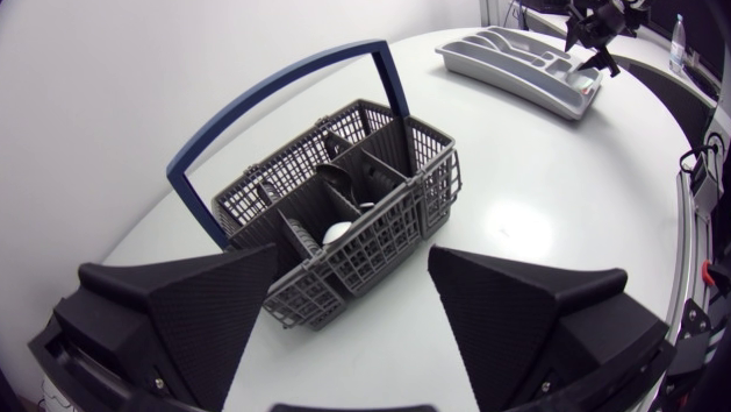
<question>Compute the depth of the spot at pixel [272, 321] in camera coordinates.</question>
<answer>Approximately 28.0 cm.</answer>
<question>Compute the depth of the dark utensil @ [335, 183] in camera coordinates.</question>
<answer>Approximately 24.9 cm.</answer>
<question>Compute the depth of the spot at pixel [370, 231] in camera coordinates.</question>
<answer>Approximately 21.2 cm.</answer>
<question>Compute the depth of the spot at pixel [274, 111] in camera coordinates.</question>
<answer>Approximately 61.1 cm.</answer>
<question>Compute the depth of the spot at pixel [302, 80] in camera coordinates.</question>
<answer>Approximately 64.0 cm.</answer>
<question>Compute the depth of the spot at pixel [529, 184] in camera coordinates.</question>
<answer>Approximately 31.1 cm.</answer>
